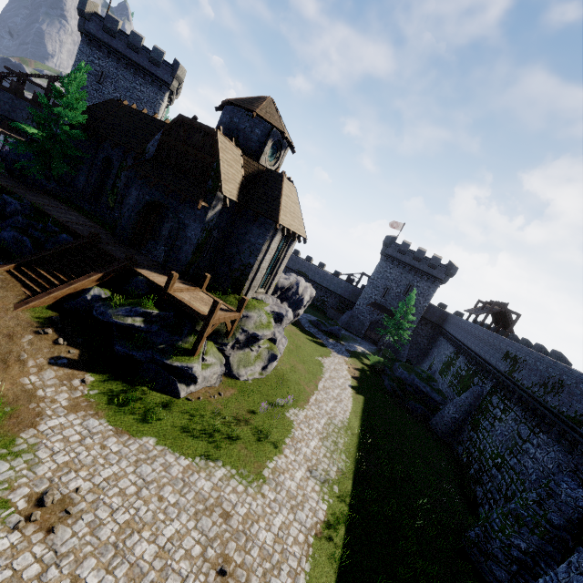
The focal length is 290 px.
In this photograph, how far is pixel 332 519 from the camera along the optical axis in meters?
12.0

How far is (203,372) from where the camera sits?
615 inches

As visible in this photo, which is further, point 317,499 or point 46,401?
point 317,499

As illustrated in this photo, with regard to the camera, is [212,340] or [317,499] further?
[212,340]

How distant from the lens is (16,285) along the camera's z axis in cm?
1331

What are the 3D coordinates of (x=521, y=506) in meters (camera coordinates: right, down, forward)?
(10.66, 9.99, 13.52)

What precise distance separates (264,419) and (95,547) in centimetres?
910

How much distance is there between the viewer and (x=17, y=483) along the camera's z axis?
8.16 metres

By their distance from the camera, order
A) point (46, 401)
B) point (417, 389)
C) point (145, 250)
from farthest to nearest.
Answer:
point (417, 389)
point (145, 250)
point (46, 401)

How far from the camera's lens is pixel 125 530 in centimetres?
830

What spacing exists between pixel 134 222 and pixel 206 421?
13.5 m

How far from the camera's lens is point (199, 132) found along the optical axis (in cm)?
1770

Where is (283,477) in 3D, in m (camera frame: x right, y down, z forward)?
(-0.34, 8.20, 12.83)

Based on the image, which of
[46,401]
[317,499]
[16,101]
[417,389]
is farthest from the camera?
[16,101]

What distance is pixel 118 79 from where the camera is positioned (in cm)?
3628

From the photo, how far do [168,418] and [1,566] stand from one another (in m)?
6.38

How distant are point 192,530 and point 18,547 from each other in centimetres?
427

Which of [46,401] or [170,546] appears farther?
[46,401]

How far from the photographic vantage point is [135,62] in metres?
36.0

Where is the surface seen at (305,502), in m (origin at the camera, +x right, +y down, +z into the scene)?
(0.59, 8.81, 12.17)

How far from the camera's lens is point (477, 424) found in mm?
23312

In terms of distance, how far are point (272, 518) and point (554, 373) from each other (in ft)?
59.3

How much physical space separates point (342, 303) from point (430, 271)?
15.9m
